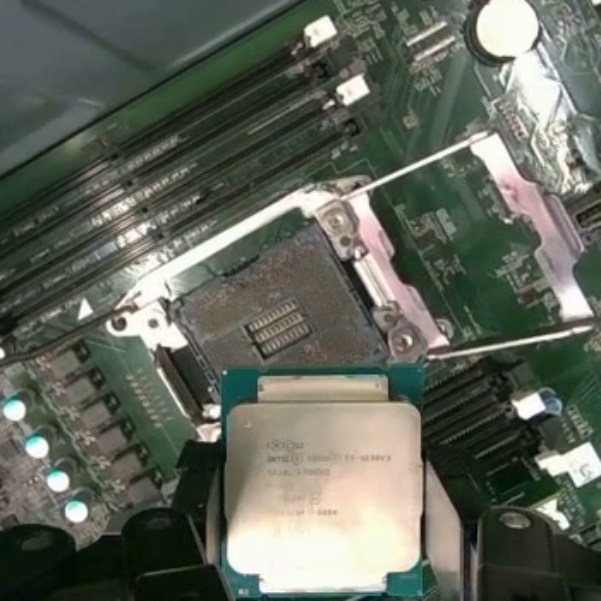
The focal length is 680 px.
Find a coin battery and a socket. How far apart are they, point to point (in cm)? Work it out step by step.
Coin battery: at (505, 21), depth ~ 21.9 cm
Socket: at (277, 325), depth ~ 23.3 cm
Gap in the image plane ~ 12.5 cm
Depth gap = 23.3 - 21.9 = 1.4 cm
Distance = sqrt(gap in the image plane**2 + depth gap**2) = sqrt(12.5**2 + 1.4**2) = 12.6 cm
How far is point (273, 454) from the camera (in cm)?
14.3
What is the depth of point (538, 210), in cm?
22.7
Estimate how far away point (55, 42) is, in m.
0.143
